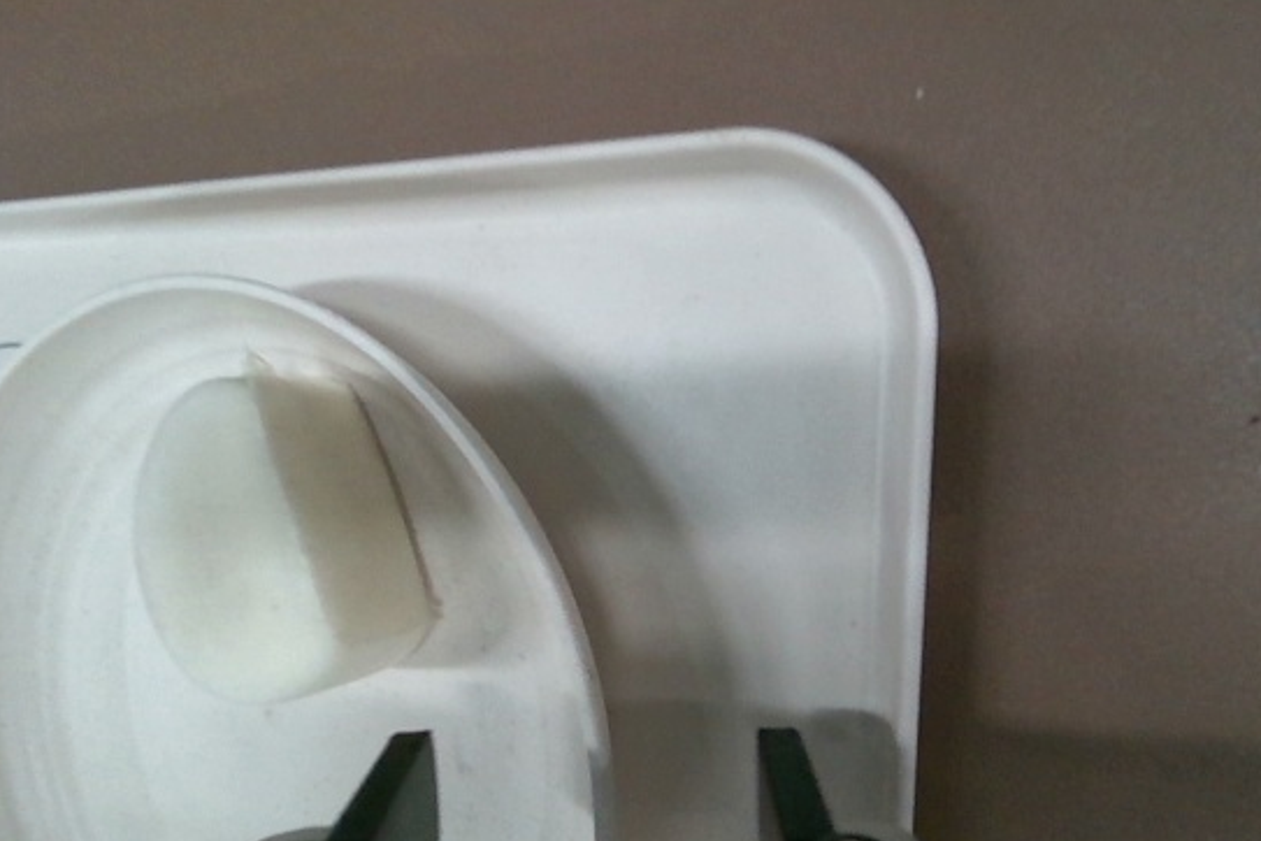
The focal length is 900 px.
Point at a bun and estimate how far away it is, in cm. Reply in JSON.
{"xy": [286, 542], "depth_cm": 16.4}
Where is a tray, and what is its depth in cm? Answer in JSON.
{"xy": [767, 324], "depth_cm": 16.2}
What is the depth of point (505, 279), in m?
0.184
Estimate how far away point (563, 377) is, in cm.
18.0
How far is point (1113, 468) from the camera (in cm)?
14.3
